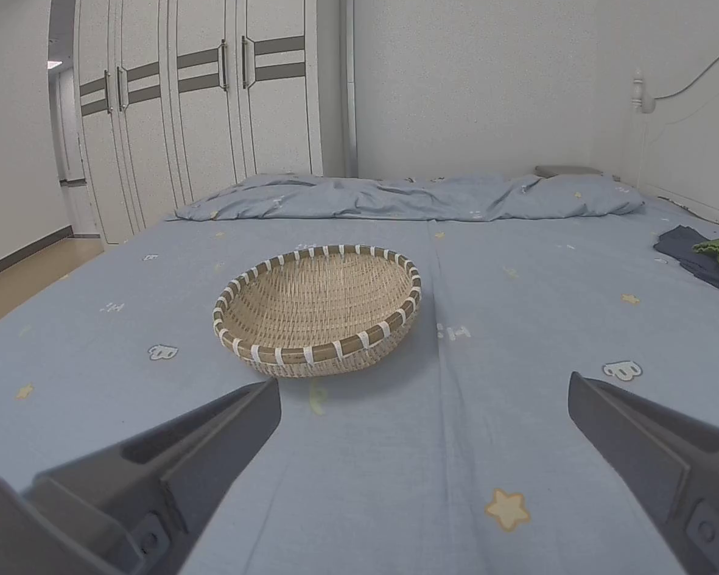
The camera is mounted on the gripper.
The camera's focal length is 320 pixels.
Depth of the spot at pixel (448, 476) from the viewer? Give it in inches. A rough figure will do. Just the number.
10

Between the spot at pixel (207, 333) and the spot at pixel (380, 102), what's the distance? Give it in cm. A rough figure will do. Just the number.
167

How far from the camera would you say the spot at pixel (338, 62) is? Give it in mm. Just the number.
1498

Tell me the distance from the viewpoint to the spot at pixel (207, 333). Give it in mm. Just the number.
477

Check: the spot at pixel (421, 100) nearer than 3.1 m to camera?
Yes

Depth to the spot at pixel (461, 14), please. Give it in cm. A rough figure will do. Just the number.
131

